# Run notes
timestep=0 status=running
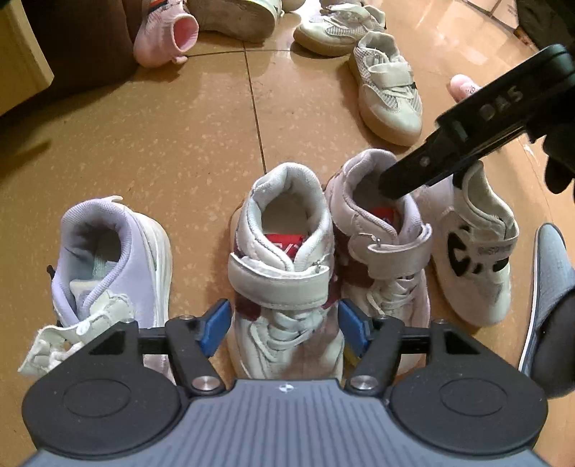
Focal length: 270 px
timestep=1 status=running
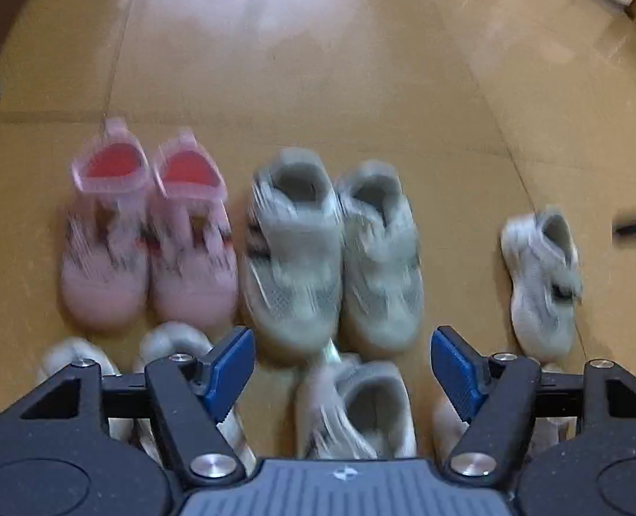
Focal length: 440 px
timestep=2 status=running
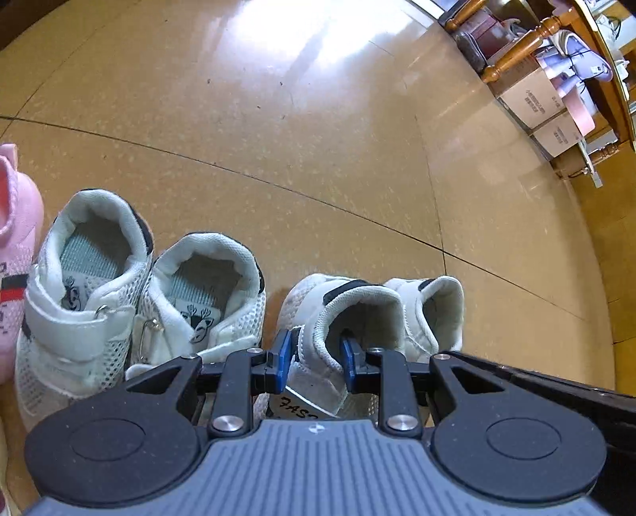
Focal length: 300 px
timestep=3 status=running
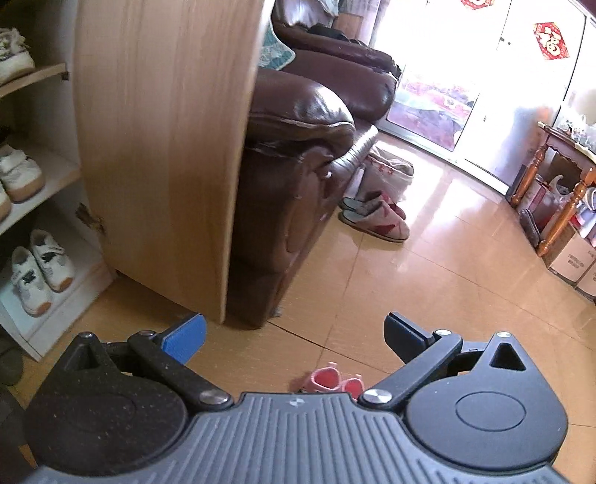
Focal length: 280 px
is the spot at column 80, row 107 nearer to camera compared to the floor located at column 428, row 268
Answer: Yes
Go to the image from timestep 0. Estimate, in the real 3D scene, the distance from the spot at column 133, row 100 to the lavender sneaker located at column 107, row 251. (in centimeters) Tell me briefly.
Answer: It comes to 19.7 centimeters.
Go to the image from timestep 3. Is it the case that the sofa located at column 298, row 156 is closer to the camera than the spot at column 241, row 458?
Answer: No
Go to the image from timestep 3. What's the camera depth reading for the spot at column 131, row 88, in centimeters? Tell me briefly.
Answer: 24.8 centimeters.
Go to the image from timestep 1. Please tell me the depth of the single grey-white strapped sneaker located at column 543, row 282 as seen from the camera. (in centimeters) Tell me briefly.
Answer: About 38.5 centimeters.
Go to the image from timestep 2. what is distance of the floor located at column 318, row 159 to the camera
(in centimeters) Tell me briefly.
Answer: I'd say 30.3 centimeters.
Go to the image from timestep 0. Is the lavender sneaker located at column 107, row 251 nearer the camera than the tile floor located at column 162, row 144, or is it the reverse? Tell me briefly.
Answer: I'd say the lavender sneaker.
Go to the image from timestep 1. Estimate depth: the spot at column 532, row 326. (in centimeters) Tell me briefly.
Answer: About 38.6 centimeters.
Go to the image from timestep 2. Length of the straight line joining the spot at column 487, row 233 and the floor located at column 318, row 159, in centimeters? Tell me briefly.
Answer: Estimated: 33.1 centimeters.
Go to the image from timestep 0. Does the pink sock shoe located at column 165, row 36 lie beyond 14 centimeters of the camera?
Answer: Yes
